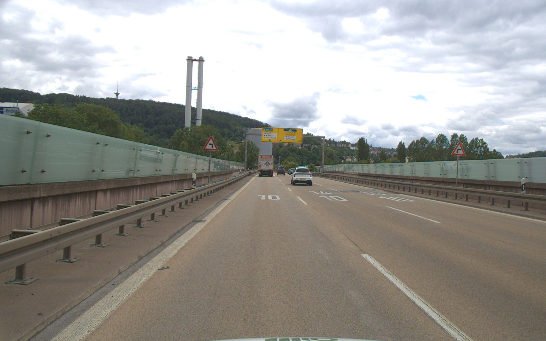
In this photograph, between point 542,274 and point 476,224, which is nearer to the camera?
point 542,274

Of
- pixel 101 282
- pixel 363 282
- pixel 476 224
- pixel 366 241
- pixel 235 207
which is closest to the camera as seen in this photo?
pixel 101 282

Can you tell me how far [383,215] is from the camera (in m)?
15.9

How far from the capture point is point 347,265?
24.5ft

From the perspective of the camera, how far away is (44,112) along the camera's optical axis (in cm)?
6968

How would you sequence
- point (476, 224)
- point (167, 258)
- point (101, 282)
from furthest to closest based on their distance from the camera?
1. point (476, 224)
2. point (167, 258)
3. point (101, 282)

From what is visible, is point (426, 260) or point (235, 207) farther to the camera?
point (235, 207)

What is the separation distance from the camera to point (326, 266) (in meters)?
7.41

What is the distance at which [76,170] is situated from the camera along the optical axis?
9429 mm

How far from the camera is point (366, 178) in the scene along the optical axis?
45.4m

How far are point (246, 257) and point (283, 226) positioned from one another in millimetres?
4426

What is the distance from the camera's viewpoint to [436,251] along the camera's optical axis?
8.97 meters

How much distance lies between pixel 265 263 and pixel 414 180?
95.4 ft

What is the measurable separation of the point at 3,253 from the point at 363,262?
5.29 metres

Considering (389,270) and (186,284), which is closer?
(186,284)

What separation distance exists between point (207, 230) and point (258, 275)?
511cm

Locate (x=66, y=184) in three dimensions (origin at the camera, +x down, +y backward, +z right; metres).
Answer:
(0.31, -8.68, -3.99)

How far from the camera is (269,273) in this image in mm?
6810

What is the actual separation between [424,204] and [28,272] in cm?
1866

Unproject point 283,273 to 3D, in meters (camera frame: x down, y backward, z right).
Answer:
(1.52, -6.89, 0.09)

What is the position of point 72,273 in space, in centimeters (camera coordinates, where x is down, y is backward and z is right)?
(136, -623, -278)

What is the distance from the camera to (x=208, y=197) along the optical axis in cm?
2273

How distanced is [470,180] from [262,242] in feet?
61.4
